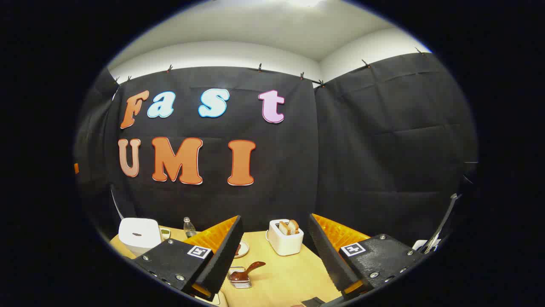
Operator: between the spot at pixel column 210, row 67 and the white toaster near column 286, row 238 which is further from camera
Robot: The spot at pixel column 210, row 67 is more distant.
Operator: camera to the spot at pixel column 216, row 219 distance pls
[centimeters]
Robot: Roughly 71.3 centimeters from the viewpoint.
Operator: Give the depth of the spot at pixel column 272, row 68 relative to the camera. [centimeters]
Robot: Close to 113.7 centimeters.
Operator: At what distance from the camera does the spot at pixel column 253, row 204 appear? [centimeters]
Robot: Depth: 78.3 centimeters.
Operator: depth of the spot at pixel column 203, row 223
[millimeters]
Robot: That's 678 millimeters.
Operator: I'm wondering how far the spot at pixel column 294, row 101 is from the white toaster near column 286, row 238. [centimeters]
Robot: My estimate is 96.1 centimeters.
